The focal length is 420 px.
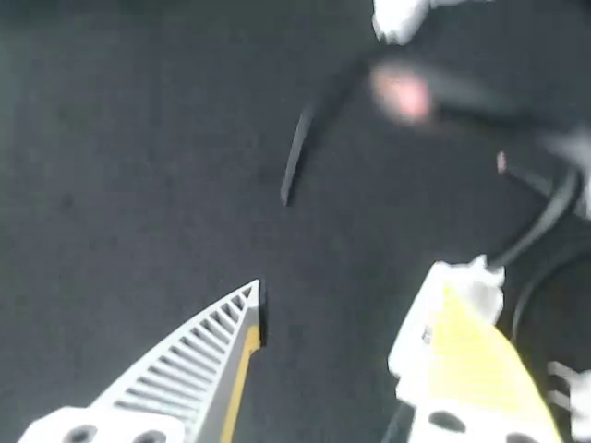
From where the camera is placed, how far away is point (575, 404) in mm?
160

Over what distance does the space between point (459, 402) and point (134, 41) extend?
10.88 inches

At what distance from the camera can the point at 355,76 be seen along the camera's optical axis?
237 millimetres

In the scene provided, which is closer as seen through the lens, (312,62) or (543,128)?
(543,128)

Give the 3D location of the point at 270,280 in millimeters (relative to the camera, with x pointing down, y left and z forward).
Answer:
(30, 7, 200)

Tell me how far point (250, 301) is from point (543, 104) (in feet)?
0.63

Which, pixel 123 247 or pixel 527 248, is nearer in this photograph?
pixel 527 248

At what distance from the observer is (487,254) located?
0.19 m

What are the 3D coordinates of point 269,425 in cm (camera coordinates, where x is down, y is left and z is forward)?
(8.8, 0.7, 17.8)

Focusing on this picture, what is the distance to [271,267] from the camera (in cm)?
20.3

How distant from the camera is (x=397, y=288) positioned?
191mm

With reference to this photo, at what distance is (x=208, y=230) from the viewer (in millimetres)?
214

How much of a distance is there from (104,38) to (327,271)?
214 mm

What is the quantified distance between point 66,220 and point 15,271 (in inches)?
1.45

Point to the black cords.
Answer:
[547, 221]

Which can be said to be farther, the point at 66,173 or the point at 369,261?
the point at 66,173

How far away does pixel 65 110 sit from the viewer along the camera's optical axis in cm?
25.8

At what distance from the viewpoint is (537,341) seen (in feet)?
0.57
